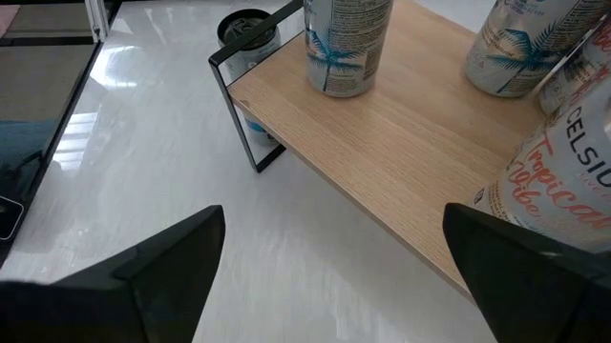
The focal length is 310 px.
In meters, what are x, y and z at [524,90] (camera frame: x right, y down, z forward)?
(0.169, -0.062, 0.232)

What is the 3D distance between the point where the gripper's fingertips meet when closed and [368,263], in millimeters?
249

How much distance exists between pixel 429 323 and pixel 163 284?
0.31 meters

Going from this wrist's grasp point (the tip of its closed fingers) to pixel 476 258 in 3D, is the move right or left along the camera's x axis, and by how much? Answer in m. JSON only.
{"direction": "right", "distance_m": 0.040}

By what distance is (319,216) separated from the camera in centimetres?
36.3

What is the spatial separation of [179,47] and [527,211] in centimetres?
52.5

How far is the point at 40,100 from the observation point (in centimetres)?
46.8

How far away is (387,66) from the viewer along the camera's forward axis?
0.858 feet

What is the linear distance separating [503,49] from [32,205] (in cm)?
52.5

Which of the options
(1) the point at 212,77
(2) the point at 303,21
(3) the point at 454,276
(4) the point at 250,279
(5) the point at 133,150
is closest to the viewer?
(3) the point at 454,276

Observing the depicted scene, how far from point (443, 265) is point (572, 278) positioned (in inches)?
5.33

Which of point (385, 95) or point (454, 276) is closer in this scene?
point (454, 276)

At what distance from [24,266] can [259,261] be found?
272 mm

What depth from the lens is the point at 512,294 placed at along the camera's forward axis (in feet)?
0.25

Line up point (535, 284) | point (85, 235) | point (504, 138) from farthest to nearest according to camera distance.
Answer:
1. point (85, 235)
2. point (504, 138)
3. point (535, 284)

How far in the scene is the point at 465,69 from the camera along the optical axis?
0.25 meters

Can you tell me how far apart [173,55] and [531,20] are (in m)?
0.48

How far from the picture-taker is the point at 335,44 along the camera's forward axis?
20.5 cm

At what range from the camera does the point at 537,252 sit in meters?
0.07

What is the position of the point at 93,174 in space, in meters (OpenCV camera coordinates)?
(-0.276, 0.004, 0.400)

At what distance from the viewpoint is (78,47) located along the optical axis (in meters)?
0.52

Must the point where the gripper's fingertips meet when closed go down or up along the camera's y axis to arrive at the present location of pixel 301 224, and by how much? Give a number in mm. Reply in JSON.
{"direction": "down", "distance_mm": 42}

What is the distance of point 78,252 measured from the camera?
0.35 m

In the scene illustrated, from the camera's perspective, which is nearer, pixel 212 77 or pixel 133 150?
pixel 133 150

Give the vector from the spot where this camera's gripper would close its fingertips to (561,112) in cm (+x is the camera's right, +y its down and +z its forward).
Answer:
(9.5, -4.3, 1.5)

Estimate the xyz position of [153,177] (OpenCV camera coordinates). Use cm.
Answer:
(-19.3, 0.7, 39.4)
